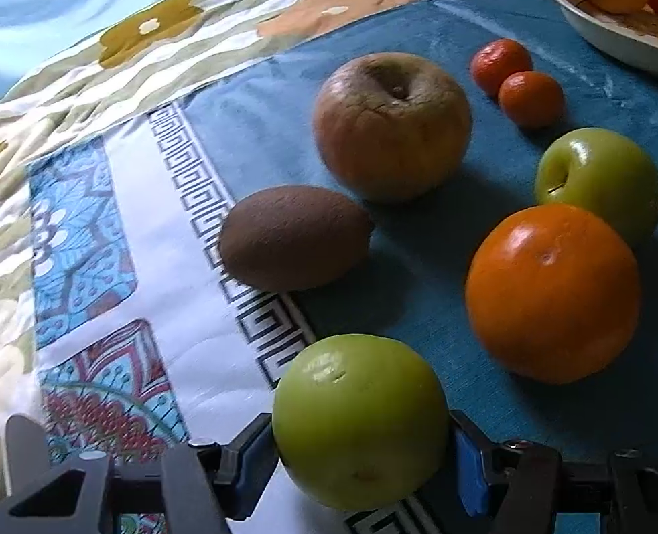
[request] I need to know which is nearer the camera, the surface at column 309, row 171 or the surface at column 427, row 399.
[reply] That would be the surface at column 427, row 399.
[request] Is it the surface at column 335, row 285 or the surface at column 614, row 36 that's farther from the camera?
[reply] The surface at column 614, row 36 is the farther one.
[request] Where along the depth axis is the surface at column 647, row 54, counting from the camera?
[reply] The surface at column 647, row 54 sits about 10.0 in away.
[request] Checking: how far is the surface at column 179, row 262 from my camera right now?
[reply] It's about 9.7 in away.
